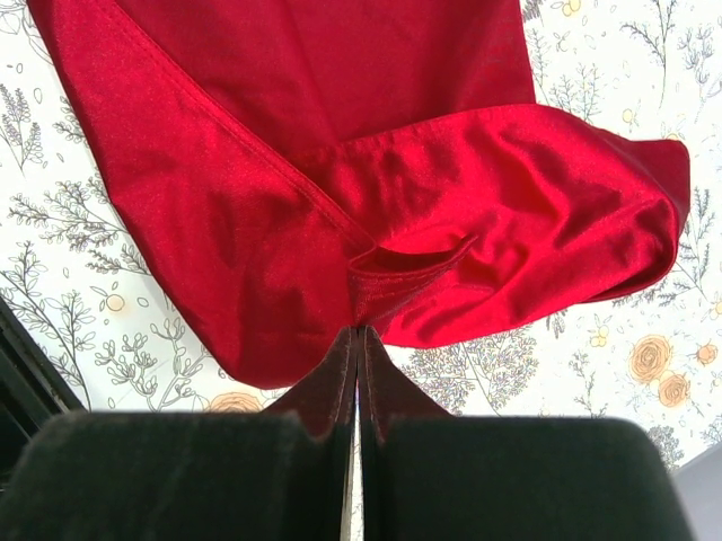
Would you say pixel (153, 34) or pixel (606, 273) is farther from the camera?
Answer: Pixel (606, 273) sits farther back.
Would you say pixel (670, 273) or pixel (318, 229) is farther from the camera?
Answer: Pixel (670, 273) sits farther back.
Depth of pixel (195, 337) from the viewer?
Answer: The camera is 25.1 cm from pixel (195, 337).
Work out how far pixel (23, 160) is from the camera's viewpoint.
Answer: The camera is 21.4 cm from pixel (23, 160).
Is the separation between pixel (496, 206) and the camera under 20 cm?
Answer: No.
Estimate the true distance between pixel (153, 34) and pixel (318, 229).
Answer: The distance is about 12.3 cm.
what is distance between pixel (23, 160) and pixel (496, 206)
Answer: Approximately 24.6 cm.
